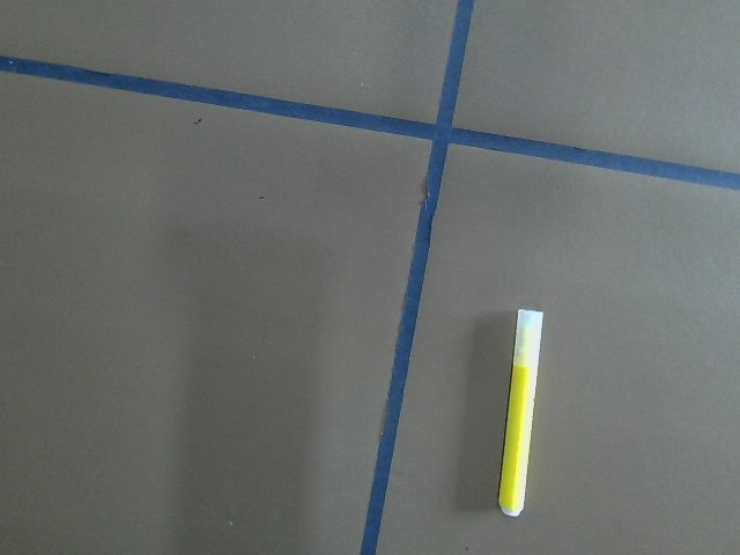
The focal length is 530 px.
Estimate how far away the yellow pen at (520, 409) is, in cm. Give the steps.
Actual span: about 13.4 cm
Endpoints: (509, 514), (531, 310)
Apparent span = sqrt((531 - 509)^2 + (514 - 310)^2) = 205 px
Distance from the camera = focal length * actual span / apparent span = 530 * 13.4 / 205 = 34.6 cm
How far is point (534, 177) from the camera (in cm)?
34.7
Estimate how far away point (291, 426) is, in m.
0.36
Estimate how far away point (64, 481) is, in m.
0.36
